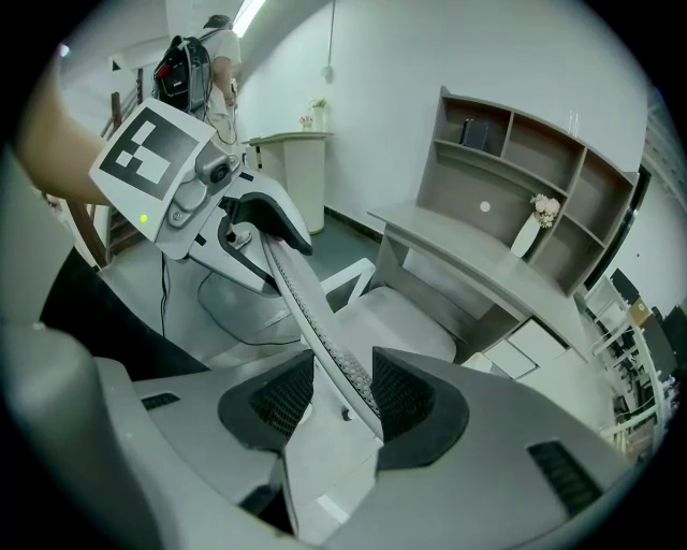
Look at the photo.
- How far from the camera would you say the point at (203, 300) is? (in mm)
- around 738 millimetres
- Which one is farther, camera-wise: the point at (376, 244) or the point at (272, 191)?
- the point at (376, 244)
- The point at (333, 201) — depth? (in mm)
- around 1465 millimetres
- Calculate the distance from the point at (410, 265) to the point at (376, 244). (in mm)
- around 330 millimetres
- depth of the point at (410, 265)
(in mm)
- around 1039 millimetres
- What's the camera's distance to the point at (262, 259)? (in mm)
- around 1002 millimetres
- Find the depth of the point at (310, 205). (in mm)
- around 1176 millimetres
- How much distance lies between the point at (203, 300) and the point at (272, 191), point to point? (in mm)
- around 955 millimetres
